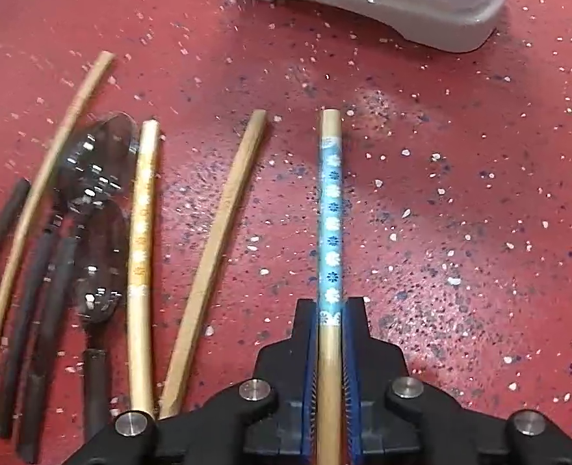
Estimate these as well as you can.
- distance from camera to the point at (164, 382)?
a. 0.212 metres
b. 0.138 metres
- b
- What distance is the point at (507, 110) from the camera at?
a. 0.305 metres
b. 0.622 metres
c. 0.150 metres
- c
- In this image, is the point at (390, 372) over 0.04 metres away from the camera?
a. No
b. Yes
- b
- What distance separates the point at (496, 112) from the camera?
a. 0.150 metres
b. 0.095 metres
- a
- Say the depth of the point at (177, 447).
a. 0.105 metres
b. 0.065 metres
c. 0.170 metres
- b
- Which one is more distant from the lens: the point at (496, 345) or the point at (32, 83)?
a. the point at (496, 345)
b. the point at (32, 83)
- b
